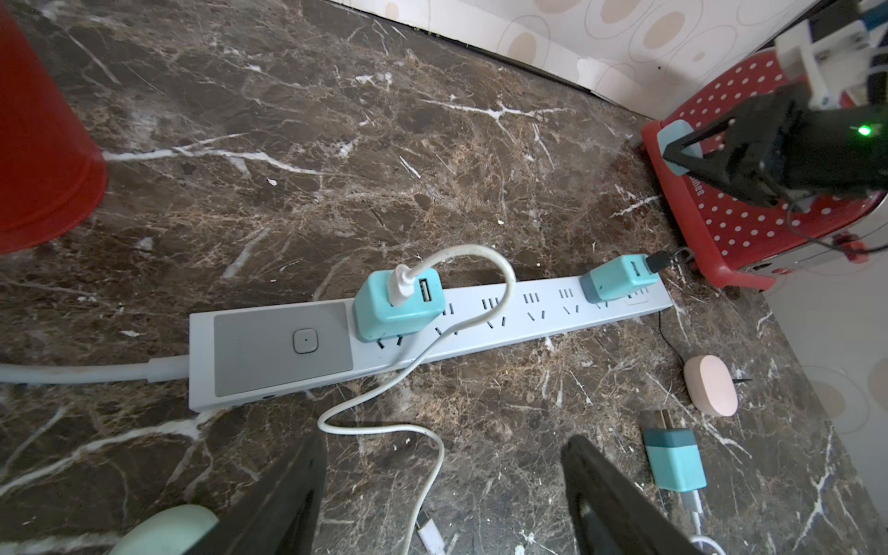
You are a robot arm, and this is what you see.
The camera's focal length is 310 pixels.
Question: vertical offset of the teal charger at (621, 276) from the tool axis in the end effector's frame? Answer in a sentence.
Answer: You'd move 2.6 centimetres down.

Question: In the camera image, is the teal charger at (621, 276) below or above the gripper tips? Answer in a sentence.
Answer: In the camera image, the teal charger at (621, 276) is above the gripper tips.

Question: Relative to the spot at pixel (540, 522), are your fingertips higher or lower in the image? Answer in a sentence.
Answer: In the image, the fingertips appear higher than the spot at pixel (540, 522).

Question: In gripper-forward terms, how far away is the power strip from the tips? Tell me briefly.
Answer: Close to 6.6 centimetres.

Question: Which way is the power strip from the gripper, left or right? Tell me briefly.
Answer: Left, no doubt.

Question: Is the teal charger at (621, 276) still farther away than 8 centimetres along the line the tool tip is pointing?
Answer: Yep.

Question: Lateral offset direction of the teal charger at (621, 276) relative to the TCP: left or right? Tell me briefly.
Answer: Going by the photo, right.

